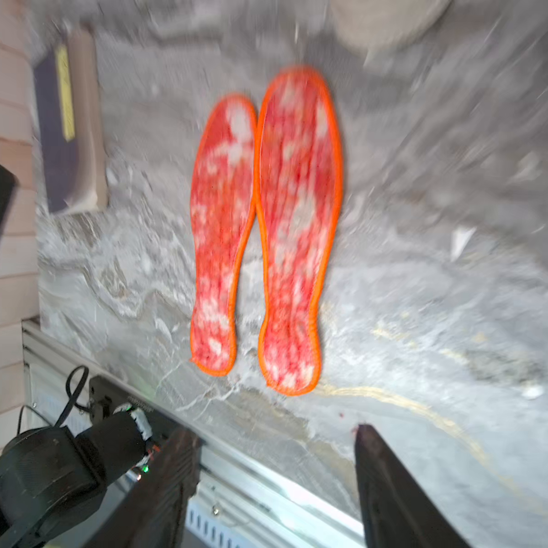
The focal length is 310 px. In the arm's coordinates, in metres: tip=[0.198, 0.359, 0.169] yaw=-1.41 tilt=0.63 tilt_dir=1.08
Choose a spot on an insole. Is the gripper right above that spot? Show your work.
Insole: at (298, 162)
Spot straight below the gripper: (384, 324)
Gap right in the image ≈ -0.067 m
Gap up in the image ≈ 0.116 m
Image right, in the arm's axes = (cos(yaw), sin(yaw)) = (cos(-1.41), sin(-1.41)) = (0.160, -0.987)
Image up, in the arm's axes = (-sin(yaw), cos(yaw)) = (0.987, 0.160)
Move = gap right · image right + gap up · image up = -0.067 · (0.160, -0.987) + 0.116 · (0.987, 0.160) = (0.104, 0.085) m
Goal = tip + move = (0.198, 0.359) + (0.104, 0.085) = (0.302, 0.444) m
Length of the move = √(0.104² + 0.085²) = 0.134 m
Lined up (within 0.02 m)? 0.134 ≥ 0.02, so no
